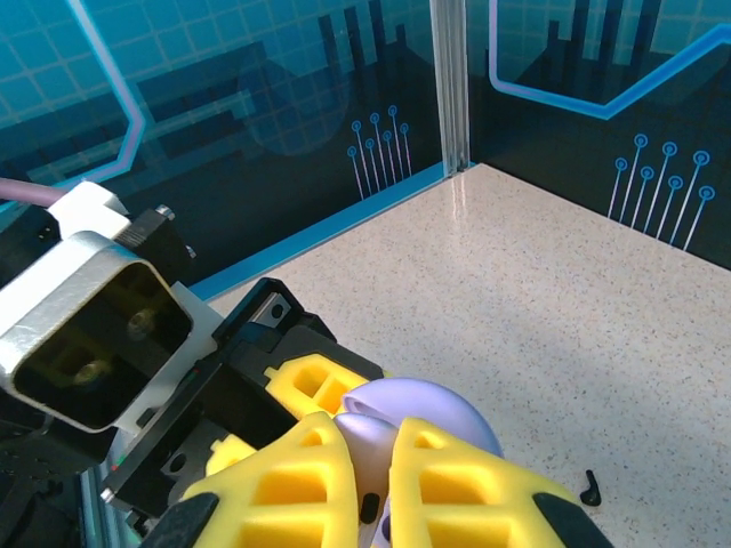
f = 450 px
- depth to point column 631, row 86: 546mm
- distance camera to point column 387, row 364: 527mm
- depth reading for point column 546, row 265: 603mm
- d(point column 332, row 489, point column 546, row 265): 595mm
